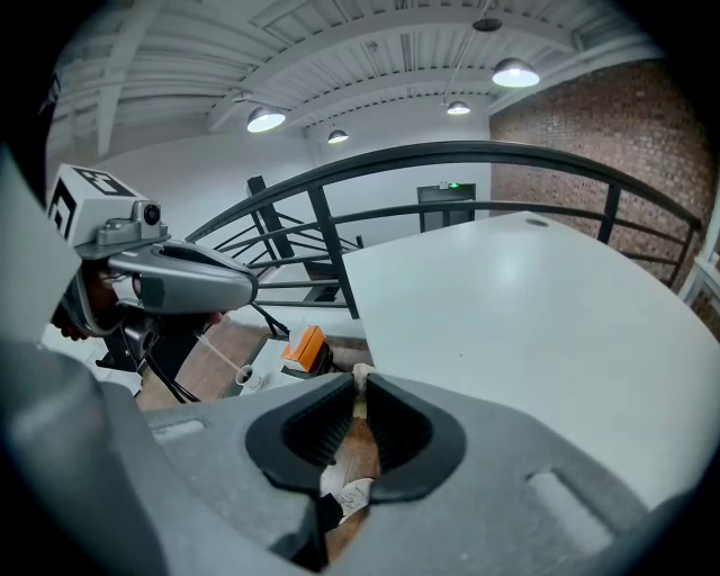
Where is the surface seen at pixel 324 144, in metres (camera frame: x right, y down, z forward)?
(-1.146, -4.700, 4.387)

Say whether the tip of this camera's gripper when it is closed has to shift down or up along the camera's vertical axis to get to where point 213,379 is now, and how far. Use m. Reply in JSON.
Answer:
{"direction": "down", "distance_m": 0.724}

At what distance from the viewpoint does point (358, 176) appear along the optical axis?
58.5 cm

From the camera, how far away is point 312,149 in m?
4.502

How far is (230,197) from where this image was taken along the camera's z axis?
249.7 cm

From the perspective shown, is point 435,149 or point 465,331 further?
point 435,149

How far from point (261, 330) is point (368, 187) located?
17.619 feet

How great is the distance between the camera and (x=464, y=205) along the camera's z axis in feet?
1.829

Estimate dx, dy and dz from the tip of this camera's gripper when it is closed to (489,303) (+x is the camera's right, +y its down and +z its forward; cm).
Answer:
(15.9, -4.0, 6.6)

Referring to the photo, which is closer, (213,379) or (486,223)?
(486,223)

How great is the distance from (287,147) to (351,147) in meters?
1.942

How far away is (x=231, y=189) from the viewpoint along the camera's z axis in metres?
2.487

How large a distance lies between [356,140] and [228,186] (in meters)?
3.940

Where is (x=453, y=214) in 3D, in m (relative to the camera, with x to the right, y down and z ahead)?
(3.280, -2.721, 5.254)

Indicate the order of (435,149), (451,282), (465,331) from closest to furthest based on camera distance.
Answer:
1. (465,331)
2. (451,282)
3. (435,149)

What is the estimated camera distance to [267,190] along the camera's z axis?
0.676 meters

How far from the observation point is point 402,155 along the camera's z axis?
492 mm

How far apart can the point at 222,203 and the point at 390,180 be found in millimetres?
4654

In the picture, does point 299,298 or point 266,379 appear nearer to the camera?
point 266,379

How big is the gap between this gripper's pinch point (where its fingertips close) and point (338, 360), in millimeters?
1061

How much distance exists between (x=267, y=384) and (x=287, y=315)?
0.904 m

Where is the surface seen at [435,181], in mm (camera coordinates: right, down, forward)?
(2365, -3455, 4553)

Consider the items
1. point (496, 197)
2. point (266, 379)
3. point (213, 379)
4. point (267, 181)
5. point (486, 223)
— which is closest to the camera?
point (486, 223)

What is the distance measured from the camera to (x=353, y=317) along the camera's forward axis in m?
1.144

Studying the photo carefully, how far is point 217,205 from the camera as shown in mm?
2299

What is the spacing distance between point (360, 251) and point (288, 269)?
6.952 feet

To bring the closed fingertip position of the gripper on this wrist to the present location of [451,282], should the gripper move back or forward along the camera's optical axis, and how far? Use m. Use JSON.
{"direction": "forward", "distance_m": 0.109}
